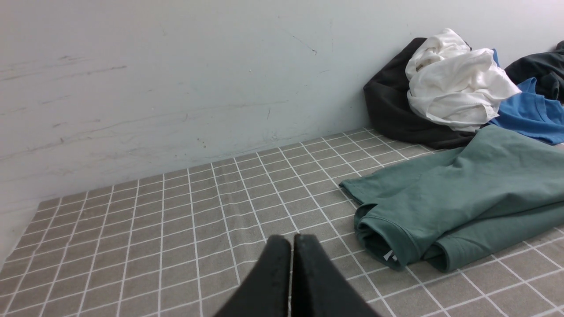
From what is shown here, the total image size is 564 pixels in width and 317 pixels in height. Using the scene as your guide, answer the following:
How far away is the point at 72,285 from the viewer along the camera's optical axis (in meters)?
0.52

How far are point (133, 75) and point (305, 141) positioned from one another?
343 mm

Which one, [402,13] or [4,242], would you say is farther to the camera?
[402,13]

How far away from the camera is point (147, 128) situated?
724 millimetres

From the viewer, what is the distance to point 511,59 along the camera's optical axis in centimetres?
86.5

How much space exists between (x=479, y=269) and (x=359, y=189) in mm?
204

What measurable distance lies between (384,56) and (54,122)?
2.000ft

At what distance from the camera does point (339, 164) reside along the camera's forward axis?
0.69m

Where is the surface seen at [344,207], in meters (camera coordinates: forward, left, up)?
(0.573, -0.088, -0.064)

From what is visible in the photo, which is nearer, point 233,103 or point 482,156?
point 482,156

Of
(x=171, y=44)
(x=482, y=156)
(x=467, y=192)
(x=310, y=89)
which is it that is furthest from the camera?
(x=310, y=89)

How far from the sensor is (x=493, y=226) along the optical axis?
0.44 m

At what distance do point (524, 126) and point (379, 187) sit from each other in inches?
12.23

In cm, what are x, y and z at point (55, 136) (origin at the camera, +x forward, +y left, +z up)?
(69.0, 39.4, 4.7)

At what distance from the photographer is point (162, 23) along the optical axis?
64.6 cm

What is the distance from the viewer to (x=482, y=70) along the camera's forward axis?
701mm

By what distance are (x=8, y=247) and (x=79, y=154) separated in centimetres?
18.5

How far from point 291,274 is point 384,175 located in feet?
1.75

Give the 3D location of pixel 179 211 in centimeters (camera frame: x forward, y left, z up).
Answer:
(63.3, 16.5, -7.7)

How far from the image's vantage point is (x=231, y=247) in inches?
20.95

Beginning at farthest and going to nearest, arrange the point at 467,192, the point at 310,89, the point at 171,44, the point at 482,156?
1. the point at 310,89
2. the point at 171,44
3. the point at 482,156
4. the point at 467,192

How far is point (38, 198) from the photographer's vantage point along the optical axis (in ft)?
2.41
